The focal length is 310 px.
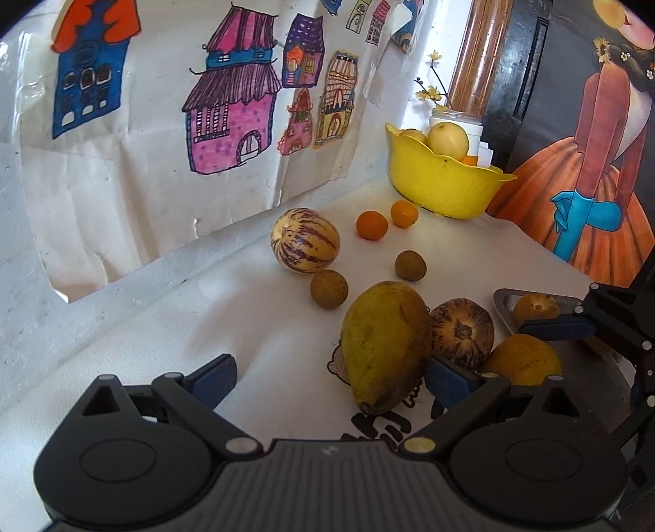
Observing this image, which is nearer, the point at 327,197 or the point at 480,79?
the point at 327,197

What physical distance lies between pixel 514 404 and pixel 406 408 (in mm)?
91

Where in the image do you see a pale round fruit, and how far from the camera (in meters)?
[448,139], 0.328 meters

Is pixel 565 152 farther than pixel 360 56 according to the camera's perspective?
Yes

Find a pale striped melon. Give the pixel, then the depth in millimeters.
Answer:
[305, 240], 214 millimeters

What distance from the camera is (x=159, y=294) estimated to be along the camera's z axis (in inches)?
7.10

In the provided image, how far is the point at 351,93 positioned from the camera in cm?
28.3

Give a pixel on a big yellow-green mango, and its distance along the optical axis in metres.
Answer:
(385, 344), 0.143 metres

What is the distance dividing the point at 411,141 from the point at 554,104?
546mm

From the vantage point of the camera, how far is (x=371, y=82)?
1.015ft

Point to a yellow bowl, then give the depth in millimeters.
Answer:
(446,192), 387 millimeters

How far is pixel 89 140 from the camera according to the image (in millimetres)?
92

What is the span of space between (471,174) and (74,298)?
41.7 cm

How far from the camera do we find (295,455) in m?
0.053

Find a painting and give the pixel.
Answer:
(586, 172)

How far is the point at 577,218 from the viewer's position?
62.3 cm

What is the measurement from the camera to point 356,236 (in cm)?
31.6

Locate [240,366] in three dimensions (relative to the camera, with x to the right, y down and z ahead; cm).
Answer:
(-5.0, 4.7, 16.0)

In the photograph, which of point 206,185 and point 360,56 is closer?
point 206,185

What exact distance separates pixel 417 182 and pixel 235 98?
0.307 meters

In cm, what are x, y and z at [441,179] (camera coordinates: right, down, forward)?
(15.2, -14.0, 37.3)

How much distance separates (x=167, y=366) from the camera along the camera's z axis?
0.145m
